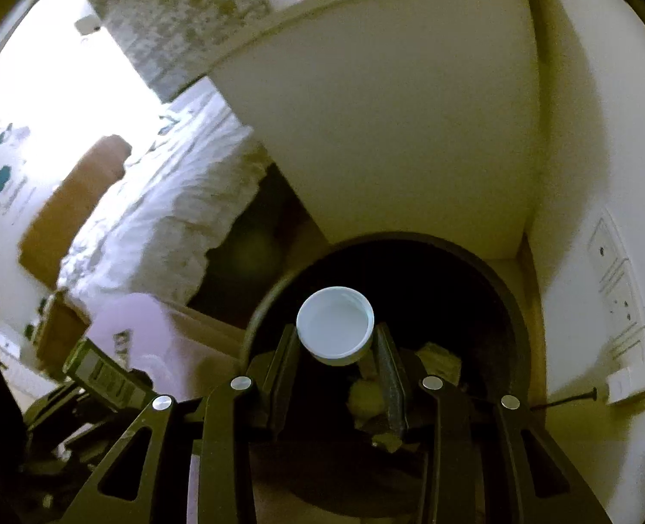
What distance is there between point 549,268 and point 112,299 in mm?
1077

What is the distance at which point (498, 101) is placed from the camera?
1.102 feet

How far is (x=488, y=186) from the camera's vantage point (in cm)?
50.4

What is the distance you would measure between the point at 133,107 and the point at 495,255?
2.98 metres

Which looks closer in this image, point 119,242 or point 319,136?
point 319,136

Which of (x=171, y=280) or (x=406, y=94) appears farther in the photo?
(x=171, y=280)

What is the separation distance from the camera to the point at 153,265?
1.861 ft

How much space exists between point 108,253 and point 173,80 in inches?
59.16

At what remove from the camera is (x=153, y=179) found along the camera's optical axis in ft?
4.35

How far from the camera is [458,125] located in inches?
16.03

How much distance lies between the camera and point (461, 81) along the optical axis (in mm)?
331

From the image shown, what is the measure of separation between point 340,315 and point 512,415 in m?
0.08

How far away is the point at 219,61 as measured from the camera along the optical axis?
0.36 meters

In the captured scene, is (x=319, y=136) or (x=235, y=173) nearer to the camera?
(x=319, y=136)

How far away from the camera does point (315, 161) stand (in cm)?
55.8

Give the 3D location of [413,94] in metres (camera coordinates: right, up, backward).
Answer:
(0.155, 0.297, -0.380)

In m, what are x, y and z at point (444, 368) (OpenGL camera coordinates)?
(0.197, -0.171, -0.372)

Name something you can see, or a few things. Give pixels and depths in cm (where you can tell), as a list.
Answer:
- white wall (597, 156)
- green pack (104, 377)
- white round lid (334, 325): 11.7 cm
